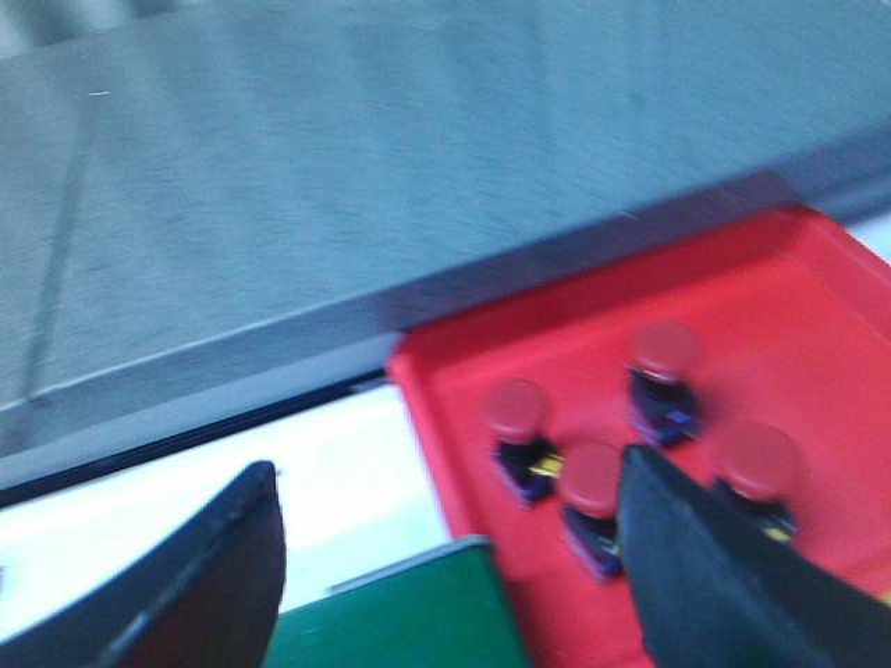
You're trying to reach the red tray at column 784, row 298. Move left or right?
right
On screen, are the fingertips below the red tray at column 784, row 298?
yes
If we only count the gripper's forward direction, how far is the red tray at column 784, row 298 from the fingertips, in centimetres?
35.8
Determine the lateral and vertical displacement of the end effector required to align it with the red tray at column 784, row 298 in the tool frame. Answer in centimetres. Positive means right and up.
[23.2, -8.5]
